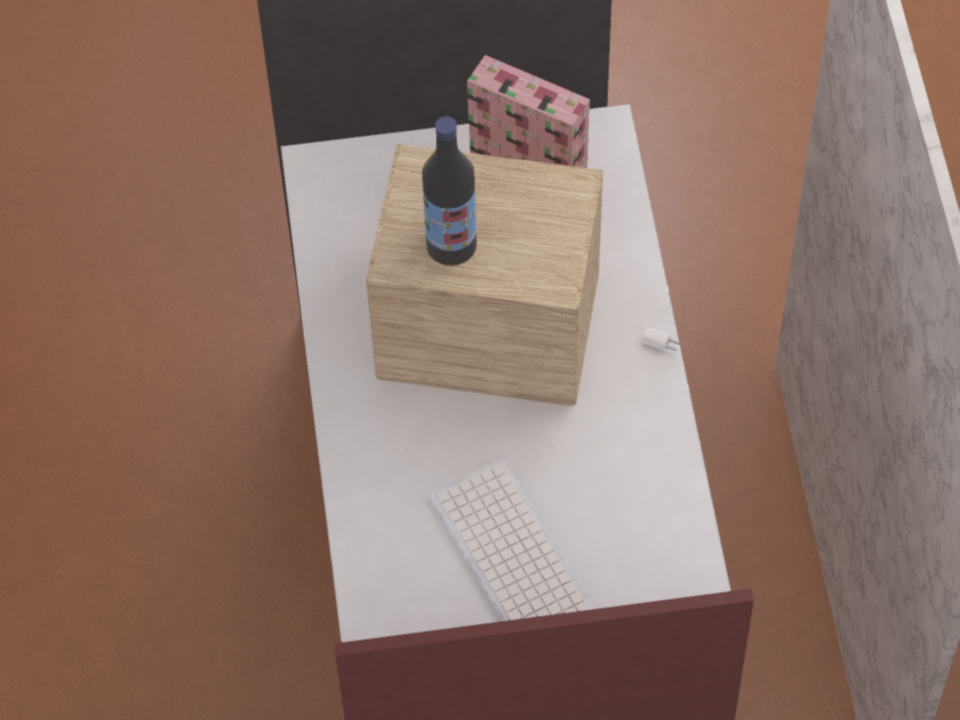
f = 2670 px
<question>Is it more than 8 metres from the camera to the box seen at x=525, y=117? Reply YES or NO.</question>
<answer>NO</answer>
<question>Depth estimate for the bottle seen at x=449, y=199, please. [metres]</question>
<answer>Approximately 3.83 metres</answer>
<question>Estimate the camera's range to the plug seen at x=658, y=339. [metres]</question>
<answer>Approximately 4.22 metres</answer>
